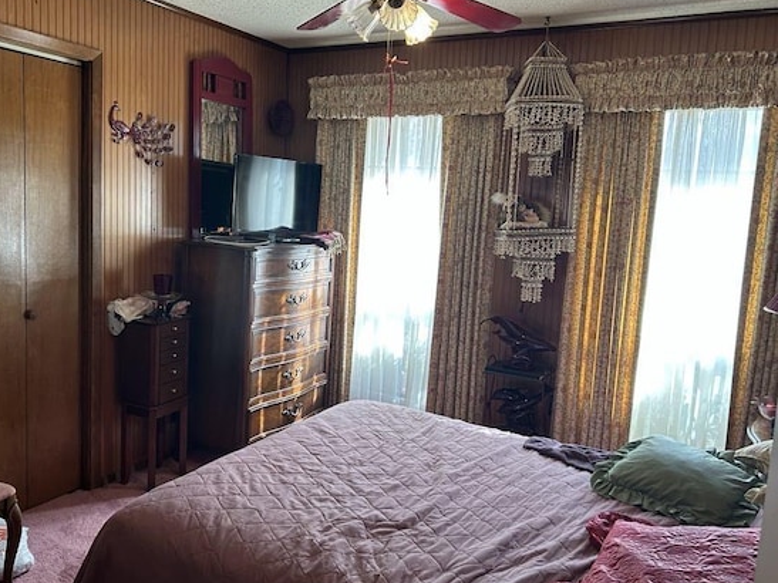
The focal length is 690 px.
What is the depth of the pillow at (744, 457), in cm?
242.0
